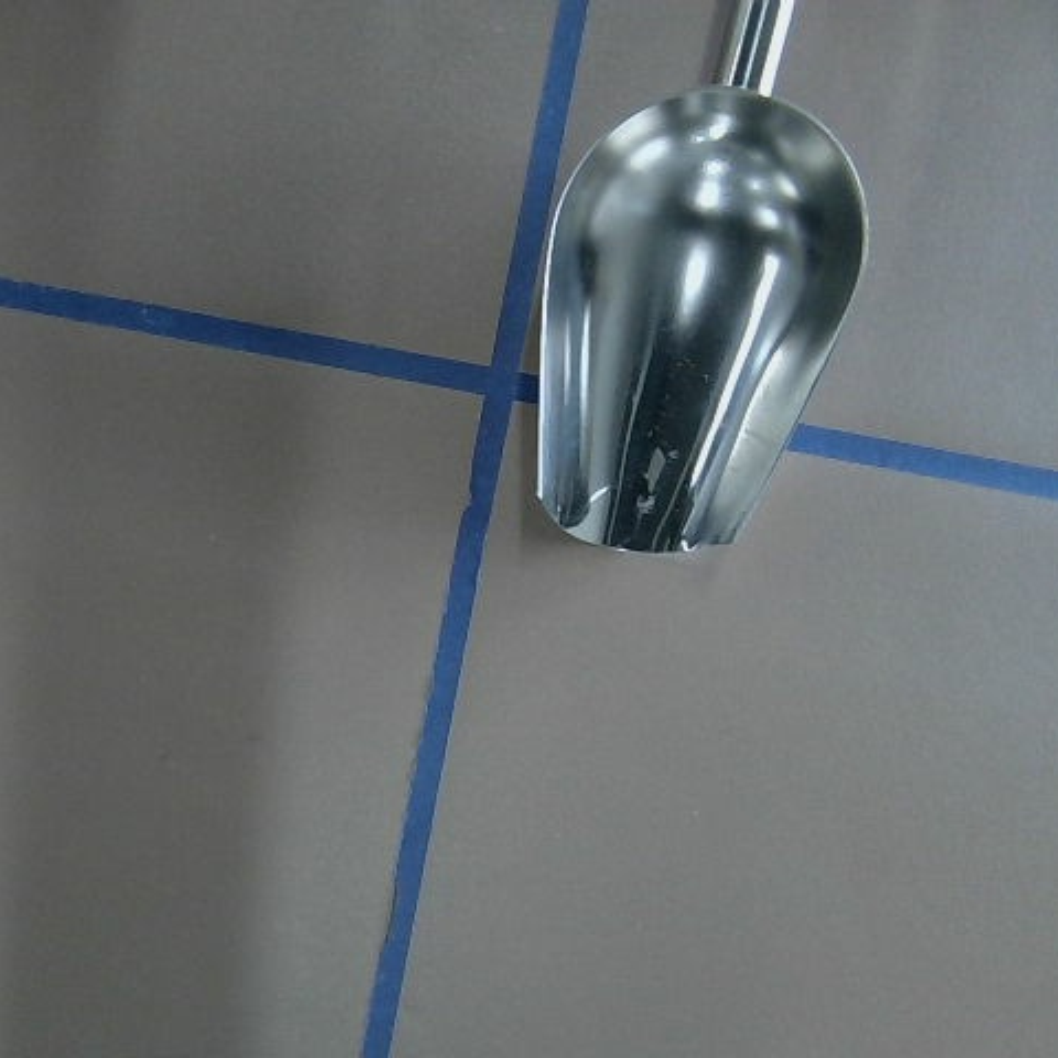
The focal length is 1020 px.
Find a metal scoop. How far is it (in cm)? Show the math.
Position in the image: (706, 254)
Edge pixels: (556, 219), (837, 329)
Apparent size = √((837 - 556)² + (329 - 219)²) = 302 px
Real size ≈ 9.3 cm
Depth = focal length · real size / apparent size = 1020 · 9.3 / 302 = 31.4 cm
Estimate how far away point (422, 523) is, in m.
0.35
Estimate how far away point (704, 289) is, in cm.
31.6
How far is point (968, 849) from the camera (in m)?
0.36
